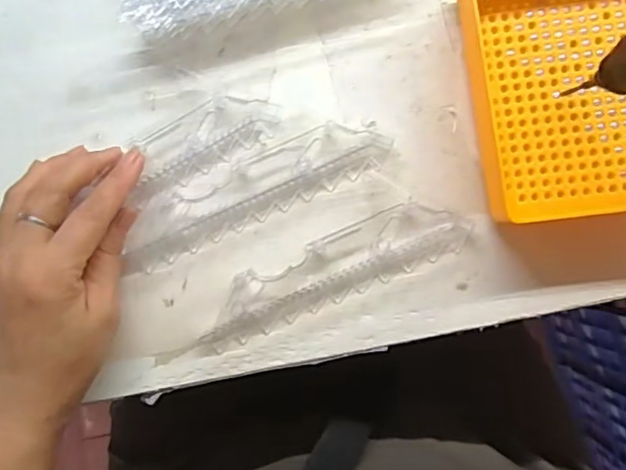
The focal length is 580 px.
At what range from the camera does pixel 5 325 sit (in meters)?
0.288

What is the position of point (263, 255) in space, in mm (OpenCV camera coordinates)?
(-30, 12, 343)

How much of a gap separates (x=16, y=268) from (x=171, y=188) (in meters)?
0.098

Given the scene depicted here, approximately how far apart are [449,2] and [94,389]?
0.311 metres

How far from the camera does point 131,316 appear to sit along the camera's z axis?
1.124ft

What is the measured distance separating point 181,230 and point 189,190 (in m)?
0.024

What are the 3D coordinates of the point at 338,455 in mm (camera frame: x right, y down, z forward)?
(14, 134, 372)

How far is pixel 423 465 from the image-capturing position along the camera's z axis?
1.321 feet

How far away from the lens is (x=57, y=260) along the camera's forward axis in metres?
0.287

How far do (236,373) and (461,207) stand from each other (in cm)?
16.2

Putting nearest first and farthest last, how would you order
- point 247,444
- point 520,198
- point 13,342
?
point 13,342, point 520,198, point 247,444

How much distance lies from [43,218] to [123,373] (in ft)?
0.344

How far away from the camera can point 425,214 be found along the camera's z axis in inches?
13.54

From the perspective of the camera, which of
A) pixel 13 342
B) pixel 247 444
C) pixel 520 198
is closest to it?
pixel 13 342

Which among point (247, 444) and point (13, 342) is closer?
point (13, 342)

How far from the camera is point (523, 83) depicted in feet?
1.107

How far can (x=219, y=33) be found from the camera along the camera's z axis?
0.346 m

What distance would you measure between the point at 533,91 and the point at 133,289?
0.854 ft

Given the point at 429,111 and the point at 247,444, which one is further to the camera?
the point at 247,444

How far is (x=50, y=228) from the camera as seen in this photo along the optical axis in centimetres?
29.8

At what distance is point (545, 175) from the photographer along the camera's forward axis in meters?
0.337

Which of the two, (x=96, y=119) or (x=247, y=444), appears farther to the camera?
(x=247, y=444)

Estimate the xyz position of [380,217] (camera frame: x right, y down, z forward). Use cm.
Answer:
(3.9, -1.1, 34.6)
